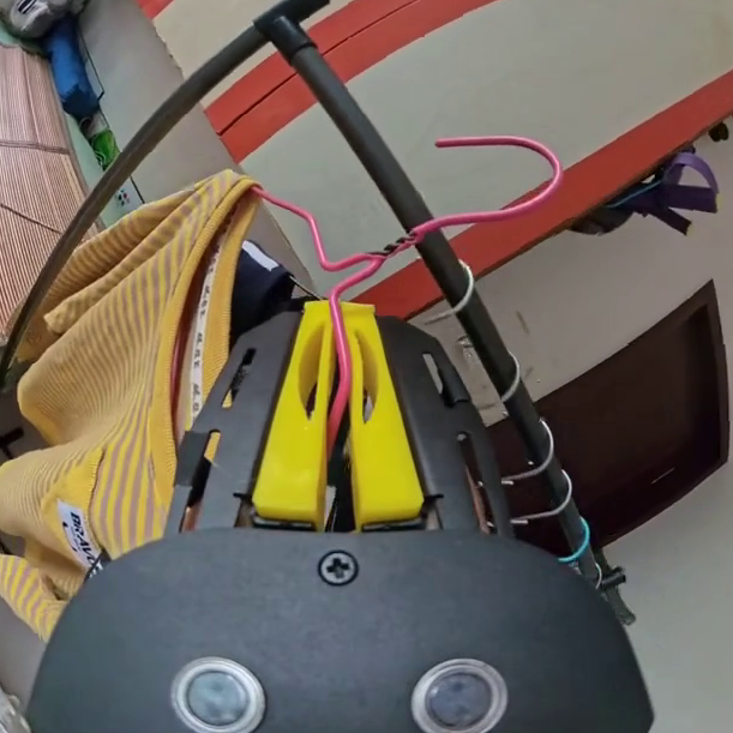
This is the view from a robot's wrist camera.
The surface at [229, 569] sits 47 millimetres from the camera.
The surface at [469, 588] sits 47 millimetres from the camera.
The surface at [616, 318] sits 1015 millimetres from the camera.
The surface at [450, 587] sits 47 millimetres from the camera.
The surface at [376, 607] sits 45 millimetres from the camera.
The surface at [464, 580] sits 48 millimetres from the camera.
